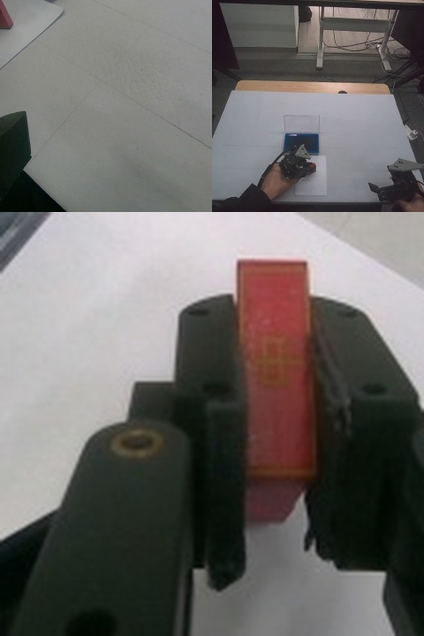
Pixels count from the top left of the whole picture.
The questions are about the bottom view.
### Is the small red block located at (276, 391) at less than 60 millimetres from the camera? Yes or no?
No

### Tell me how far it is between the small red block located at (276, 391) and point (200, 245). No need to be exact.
Approx. 54 millimetres

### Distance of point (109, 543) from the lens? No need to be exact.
Approx. 63 millimetres

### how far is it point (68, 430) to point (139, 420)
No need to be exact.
Approx. 46 millimetres

